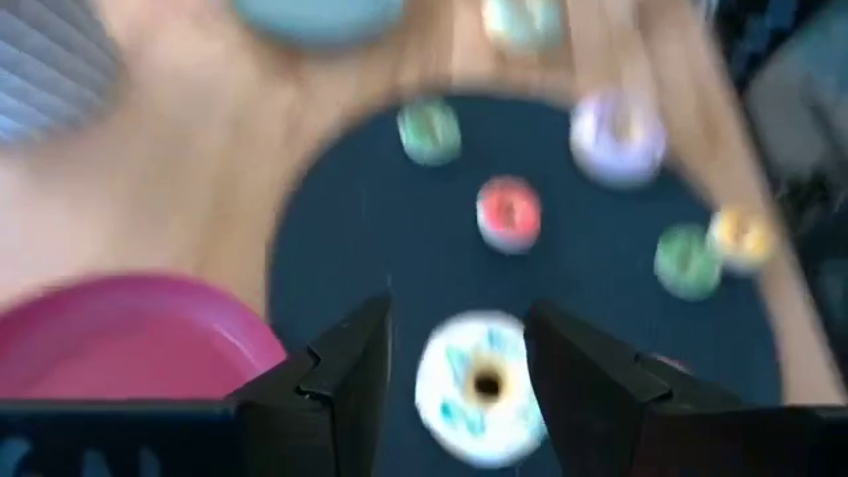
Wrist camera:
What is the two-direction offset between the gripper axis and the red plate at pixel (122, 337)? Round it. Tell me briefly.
It's 19 centimetres left and 8 centimetres down.
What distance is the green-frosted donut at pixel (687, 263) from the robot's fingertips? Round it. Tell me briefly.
It measures 29 centimetres.
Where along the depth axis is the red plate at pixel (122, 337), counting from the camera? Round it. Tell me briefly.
About 25 centimetres from the camera.
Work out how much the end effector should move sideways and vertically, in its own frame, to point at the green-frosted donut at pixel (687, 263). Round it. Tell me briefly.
The gripper should go 19 centimetres right and 7 centimetres down.
